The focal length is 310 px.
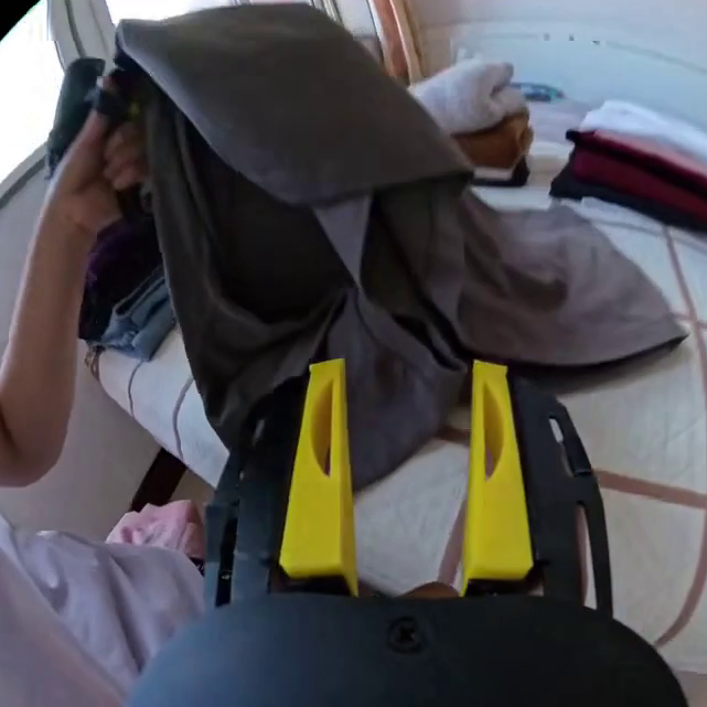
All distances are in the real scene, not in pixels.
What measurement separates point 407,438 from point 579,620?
18.2 cm

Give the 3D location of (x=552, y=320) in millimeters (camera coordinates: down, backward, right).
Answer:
(-34, -226, 164)

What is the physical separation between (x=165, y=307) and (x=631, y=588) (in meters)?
0.657

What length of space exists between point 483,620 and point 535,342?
22.8 cm

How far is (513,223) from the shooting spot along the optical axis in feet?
1.026

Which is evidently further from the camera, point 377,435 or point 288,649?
point 377,435

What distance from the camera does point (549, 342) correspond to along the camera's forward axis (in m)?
0.215

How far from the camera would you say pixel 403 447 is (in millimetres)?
210

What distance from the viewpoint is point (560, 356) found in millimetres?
203

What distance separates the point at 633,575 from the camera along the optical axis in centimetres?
9.8

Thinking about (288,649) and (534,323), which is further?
(534,323)

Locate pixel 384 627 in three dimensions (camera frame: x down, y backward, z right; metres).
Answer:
(0.045, -0.039, 0.003)

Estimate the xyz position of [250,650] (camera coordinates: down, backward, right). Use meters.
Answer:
(0.049, -0.037, -0.021)

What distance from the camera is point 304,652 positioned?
3.6 cm

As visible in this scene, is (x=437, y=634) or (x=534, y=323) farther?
(x=534, y=323)

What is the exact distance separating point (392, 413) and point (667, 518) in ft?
0.689

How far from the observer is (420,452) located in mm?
207

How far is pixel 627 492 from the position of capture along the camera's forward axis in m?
0.128

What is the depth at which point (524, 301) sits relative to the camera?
24.6 cm

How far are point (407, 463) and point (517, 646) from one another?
0.589 ft
